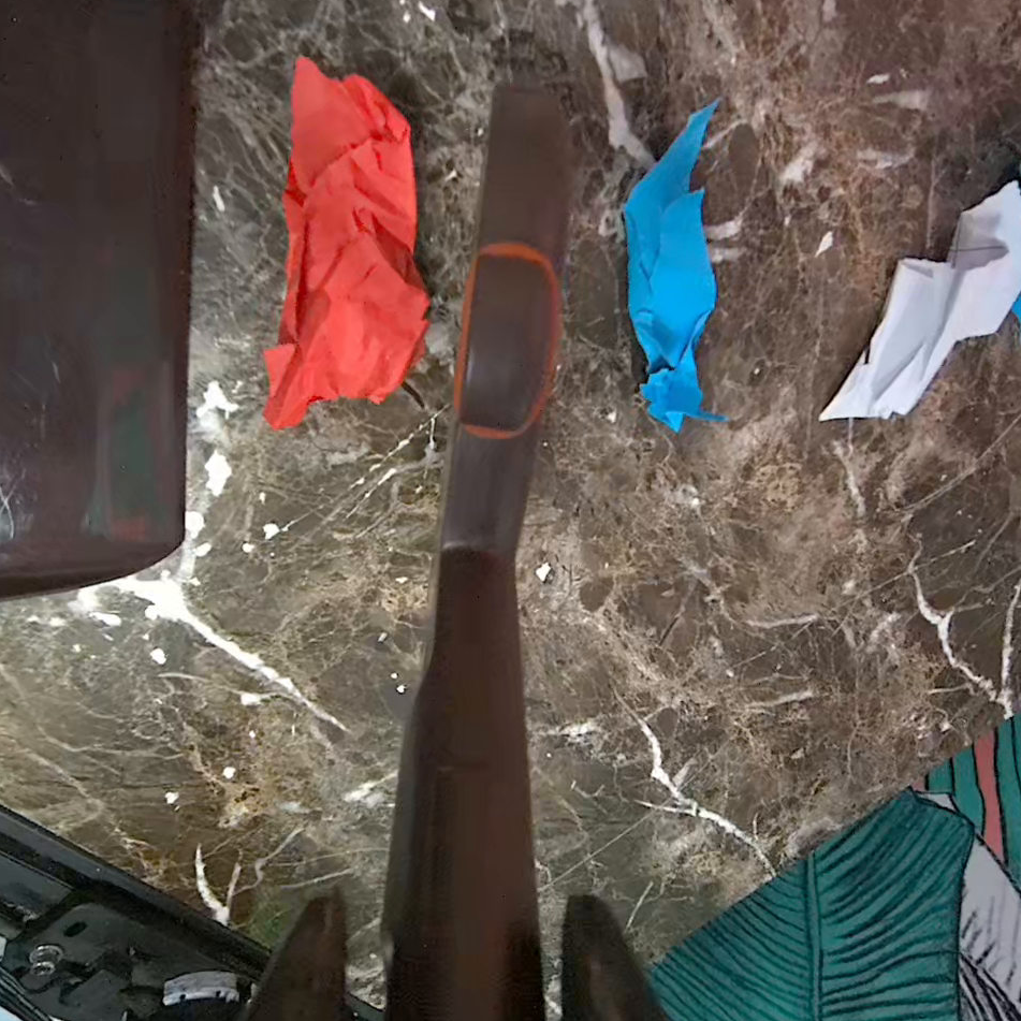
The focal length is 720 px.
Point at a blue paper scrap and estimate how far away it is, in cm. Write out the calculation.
Position in the image: (672, 291)
Edges: (628, 266), (711, 265)
Span in the image = √((711 − 628)² + (266 − 265)²) = 83 px
Real span ≈ 2.8 cm
Depth = focal length × real span ÷ span in the image = 720 × 2.8 ÷ 83 = 24.3 cm
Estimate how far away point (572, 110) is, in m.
0.23
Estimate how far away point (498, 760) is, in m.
0.10
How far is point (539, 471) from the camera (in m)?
0.28
